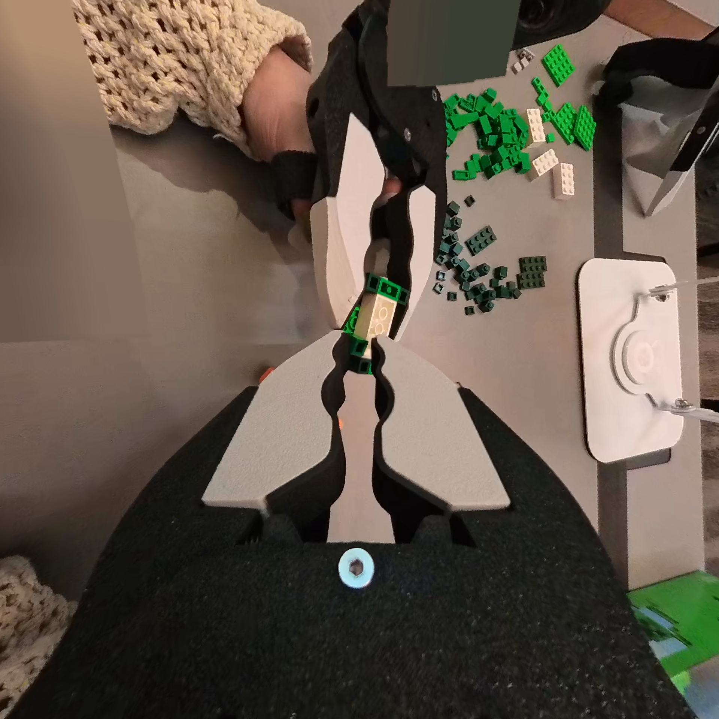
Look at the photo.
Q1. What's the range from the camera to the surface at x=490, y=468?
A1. approximately 70 millimeters

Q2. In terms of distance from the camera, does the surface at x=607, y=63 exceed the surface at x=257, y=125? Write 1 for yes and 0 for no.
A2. 1

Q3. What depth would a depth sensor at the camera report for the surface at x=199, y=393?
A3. approximately 213 millimeters

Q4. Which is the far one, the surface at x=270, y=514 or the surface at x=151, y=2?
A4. the surface at x=151, y=2

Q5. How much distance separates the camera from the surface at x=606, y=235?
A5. approximately 343 millimeters

